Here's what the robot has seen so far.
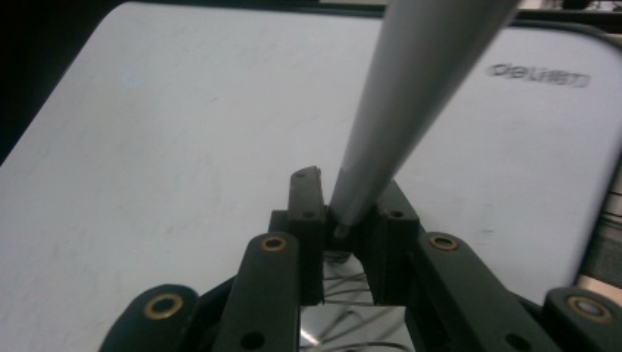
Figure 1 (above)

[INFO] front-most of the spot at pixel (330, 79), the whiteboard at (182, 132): the spot at pixel (330, 79)
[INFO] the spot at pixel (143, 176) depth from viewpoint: 19.1 cm
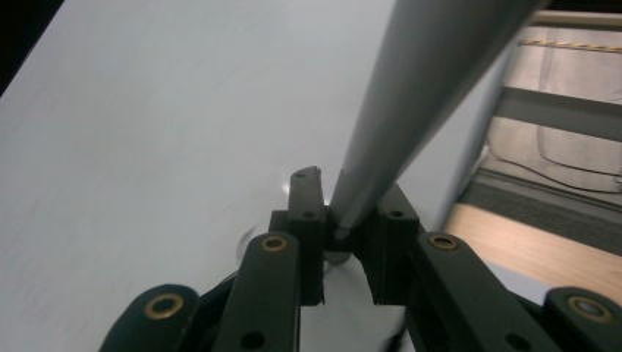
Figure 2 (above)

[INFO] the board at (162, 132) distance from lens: 18.7 cm
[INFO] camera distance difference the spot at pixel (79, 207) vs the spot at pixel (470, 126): 7.9 cm
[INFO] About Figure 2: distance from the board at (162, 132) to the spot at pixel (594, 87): 174.0 cm
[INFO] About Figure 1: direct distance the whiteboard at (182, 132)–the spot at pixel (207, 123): 1.9 cm
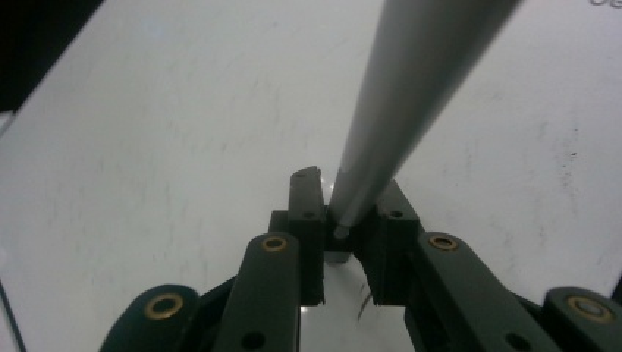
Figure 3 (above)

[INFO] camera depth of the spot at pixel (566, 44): 11.5 cm
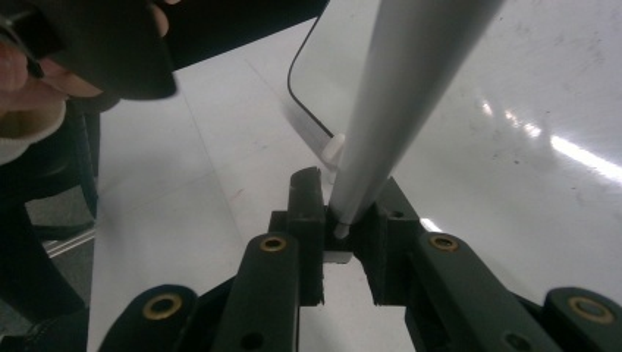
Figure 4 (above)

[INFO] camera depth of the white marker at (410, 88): 4.1 cm
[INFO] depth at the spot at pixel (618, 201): 11.4 cm
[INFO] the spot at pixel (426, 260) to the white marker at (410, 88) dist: 4.0 cm
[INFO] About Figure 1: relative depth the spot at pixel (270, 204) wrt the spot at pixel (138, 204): -4.0 cm
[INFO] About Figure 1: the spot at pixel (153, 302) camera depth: 5.7 cm
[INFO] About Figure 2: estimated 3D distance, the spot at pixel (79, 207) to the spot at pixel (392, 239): 20.3 cm
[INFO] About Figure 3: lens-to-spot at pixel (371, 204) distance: 7.6 cm
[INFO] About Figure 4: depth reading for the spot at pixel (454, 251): 6.8 cm
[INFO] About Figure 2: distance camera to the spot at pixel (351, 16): 15.7 cm
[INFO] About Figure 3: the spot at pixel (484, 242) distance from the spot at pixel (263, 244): 7.5 cm
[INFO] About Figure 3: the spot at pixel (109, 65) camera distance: 25.2 cm
